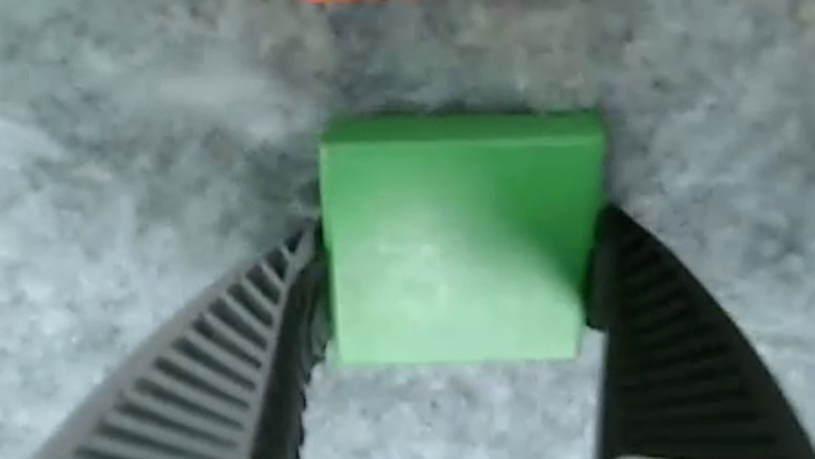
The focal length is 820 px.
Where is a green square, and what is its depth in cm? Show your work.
Pixel: (459, 217)
Edge pixels: (325, 241), (591, 237)
Span in the image = √((591 − 325)² + (241 − 237)²) = 266 px
Real span ≈ 3.6 cm
Depth = focal length × real span / span in the image = 820 × 3.6 / 266 = 11.1 cm
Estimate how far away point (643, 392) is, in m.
0.088
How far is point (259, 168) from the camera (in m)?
0.110
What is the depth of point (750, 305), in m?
0.127
